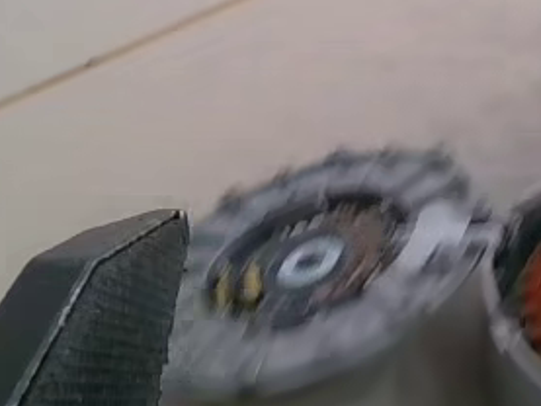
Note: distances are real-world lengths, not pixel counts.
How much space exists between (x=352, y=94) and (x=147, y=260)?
0.188 m

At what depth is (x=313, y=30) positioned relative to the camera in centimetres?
32.0

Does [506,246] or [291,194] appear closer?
[506,246]

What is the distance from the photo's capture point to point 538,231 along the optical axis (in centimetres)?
16.5

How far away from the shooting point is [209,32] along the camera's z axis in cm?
32.8

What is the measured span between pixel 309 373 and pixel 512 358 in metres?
0.037

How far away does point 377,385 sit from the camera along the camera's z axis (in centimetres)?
16.5

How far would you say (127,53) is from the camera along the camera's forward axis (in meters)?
0.319

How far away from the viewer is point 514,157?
0.742 feet

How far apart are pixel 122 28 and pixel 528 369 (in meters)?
0.258

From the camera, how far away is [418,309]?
0.473ft

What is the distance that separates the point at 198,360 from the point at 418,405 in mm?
46

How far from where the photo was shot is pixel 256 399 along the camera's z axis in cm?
16.6

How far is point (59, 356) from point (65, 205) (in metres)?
0.170

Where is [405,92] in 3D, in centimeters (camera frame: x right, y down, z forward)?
(4.7, -3.9, 26.6)

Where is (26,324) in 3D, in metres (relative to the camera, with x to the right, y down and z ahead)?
(-0.021, 0.011, 0.072)

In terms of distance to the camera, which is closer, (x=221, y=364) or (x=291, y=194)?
(x=221, y=364)

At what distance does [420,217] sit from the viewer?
167mm

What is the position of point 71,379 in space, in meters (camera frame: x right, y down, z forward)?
(-0.017, 0.016, 0.072)

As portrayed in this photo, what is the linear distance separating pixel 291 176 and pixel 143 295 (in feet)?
0.402
